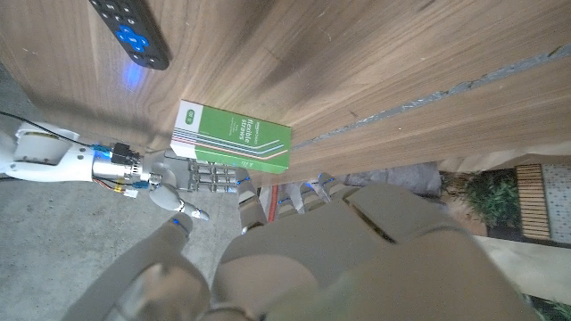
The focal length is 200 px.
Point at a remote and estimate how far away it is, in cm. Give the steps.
Location: (132, 32)
Edge pixels: (118, 41), (152, 16)
Size in the image = √((152 − 118)² + (41 − 16)²) = 42 px
Physical size ≈ 4.1 cm
Depth = focal length × physical size ÷ size in the image = 200 × 4.1 ÷ 42 = 19.5 cm
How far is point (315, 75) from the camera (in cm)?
24.7
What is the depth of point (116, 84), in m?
0.31
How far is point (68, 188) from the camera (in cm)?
64.2
